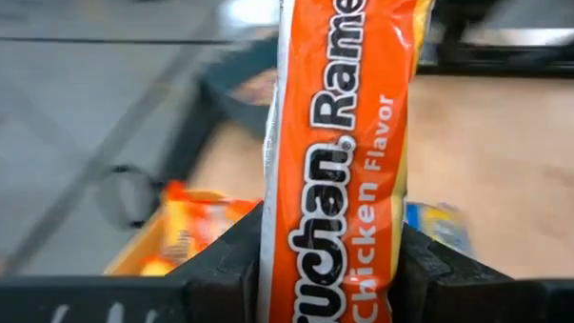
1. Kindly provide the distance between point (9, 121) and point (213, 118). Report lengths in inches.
96.4 in
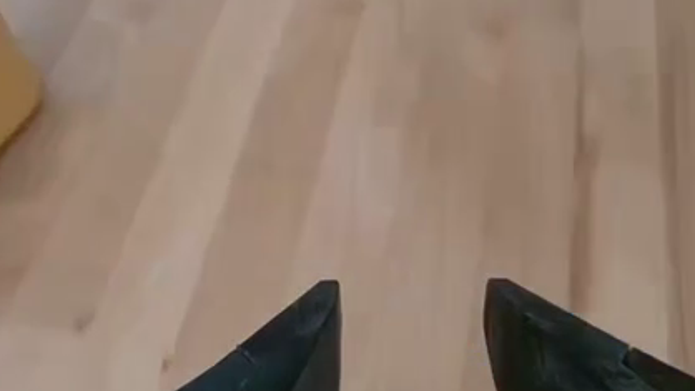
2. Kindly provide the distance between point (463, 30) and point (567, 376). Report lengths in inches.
12.1 in
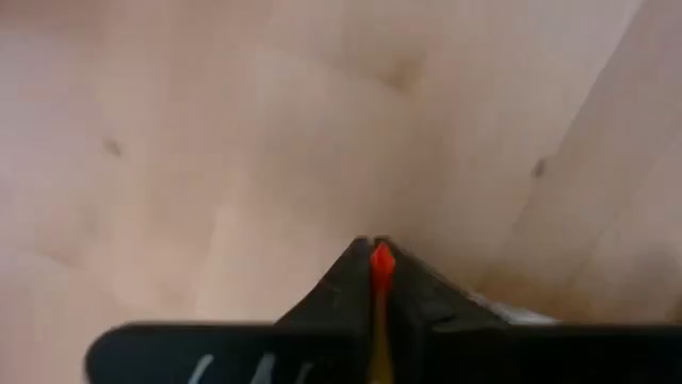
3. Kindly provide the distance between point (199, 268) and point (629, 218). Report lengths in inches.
5.6 in
